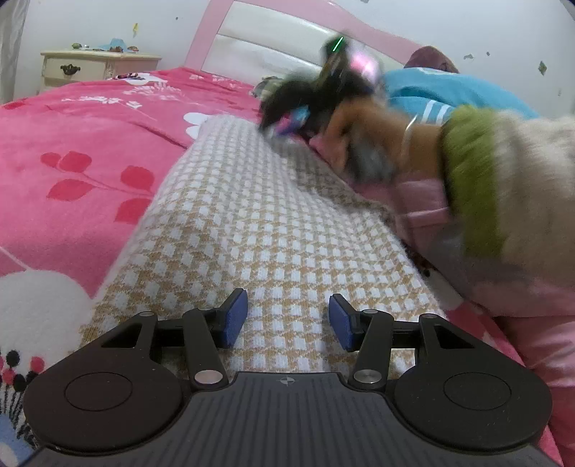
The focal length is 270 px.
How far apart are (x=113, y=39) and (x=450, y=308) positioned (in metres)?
1.49

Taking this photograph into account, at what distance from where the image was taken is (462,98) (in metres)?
0.34

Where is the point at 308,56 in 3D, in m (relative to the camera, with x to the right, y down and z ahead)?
(0.080, -0.757, 0.941)

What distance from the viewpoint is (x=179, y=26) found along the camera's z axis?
2.987 ft

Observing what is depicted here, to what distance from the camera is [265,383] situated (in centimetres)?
6.0

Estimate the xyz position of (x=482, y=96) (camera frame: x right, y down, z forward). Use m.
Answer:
(0.332, -0.244, 0.326)

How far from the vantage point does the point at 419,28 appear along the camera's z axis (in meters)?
0.86

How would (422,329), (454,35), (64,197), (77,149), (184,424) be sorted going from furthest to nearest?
(454,35)
(77,149)
(64,197)
(422,329)
(184,424)

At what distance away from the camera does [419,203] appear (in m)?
0.30

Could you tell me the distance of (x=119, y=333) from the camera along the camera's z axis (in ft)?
0.24

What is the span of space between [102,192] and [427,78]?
1.771ft

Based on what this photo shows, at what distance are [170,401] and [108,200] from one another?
22.3 cm

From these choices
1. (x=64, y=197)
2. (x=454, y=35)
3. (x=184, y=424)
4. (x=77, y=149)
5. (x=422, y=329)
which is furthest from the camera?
(x=454, y=35)

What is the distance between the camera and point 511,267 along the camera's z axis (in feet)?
0.71

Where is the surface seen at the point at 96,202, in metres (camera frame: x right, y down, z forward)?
(-0.176, -0.033, 0.198)

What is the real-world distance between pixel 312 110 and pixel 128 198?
0.725ft

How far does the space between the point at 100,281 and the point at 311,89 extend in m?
0.28

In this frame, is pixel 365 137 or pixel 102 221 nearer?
pixel 102 221

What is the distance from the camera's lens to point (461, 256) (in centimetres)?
26.3

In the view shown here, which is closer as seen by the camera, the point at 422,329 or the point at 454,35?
the point at 422,329

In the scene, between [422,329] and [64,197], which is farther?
[64,197]

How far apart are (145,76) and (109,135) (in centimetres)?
51.9

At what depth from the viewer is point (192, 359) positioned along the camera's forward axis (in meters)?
0.07
